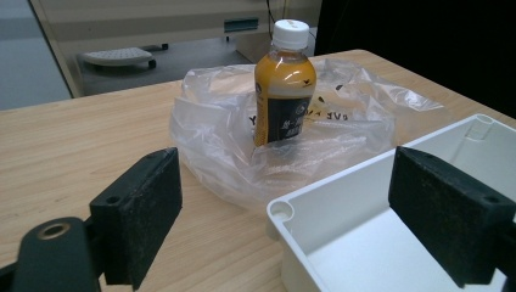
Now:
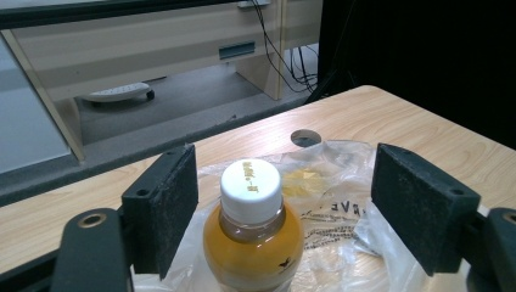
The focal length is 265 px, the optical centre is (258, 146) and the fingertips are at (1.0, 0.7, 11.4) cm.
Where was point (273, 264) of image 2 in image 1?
[299, 79]
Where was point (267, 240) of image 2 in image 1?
[296, 65]
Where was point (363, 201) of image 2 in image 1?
[350, 112]
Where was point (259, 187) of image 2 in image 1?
[297, 27]
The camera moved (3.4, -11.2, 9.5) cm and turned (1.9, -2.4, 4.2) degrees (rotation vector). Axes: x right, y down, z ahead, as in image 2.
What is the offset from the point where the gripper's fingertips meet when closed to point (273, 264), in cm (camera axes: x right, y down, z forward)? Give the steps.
Same point in image 1: (299, 79)
Lens distortion: small
Without the rotation = (299, 79) rotated by (-1.9, 2.4, -4.2) degrees = (305, 85)
Shift in y = 85 - 264 = -179 px
Pixels from centre = 85 - 146 = -61 px
Depth = (focal length × move down - pixels from centre × move ahead) / shift = (265 × (-11.2) - (-61) × 9.5) / (-179) = (-2968 - (-579.5)) / (-179) = -2388.5 / (-179) = 13.3 cm
Right of the camera = (x - centre x) × depth / focal length = (273 - 258) × 13.3 / 265 = 0.8 cm
Down from the camera = (y - centre y) × depth / focal length = (264 - 146) × 13.3 / 265 = 5.9 cm
From the fingertips = (right, down, depth) - fingertips = (0.8, 5.9, 13.3) - (1.0, 0.7, 11.4) = (-0.2, 5.2, 1.9) cm
Would the fingertips close on that exact spot? no
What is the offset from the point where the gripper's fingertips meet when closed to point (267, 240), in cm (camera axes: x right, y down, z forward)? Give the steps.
Same point in image 1: (296, 65)
Lens distortion: small
Without the rotation = (296, 65) rotated by (-1.9, 2.4, -4.2) degrees = (301, 71)
Shift in y = 71 - 240 = -169 px
Pixels from centre = 71 - 146 = -75 px
Depth = (focal length × move down - pixels from centre × move ahead) / shift = (265 × (-11.2) - (-75) × 9.5) / (-169) = (-2968 - (-712.5)) / (-169) = -2255.5 / (-169) = 13.3 cm
Right of the camera = (x - centre x) × depth / focal length = (267 - 258) × 13.3 / 265 = 0.5 cm
Down from the camera = (y - centre y) × depth / focal length = (240 - 146) × 13.3 / 265 = 4.7 cm
From the fingertips = (right, down, depth) - fingertips = (0.5, 4.7, 13.3) - (1.0, 0.7, 11.4) = (-0.5, 4.0, 1.9) cm
Would the fingertips close on that exact spot? no
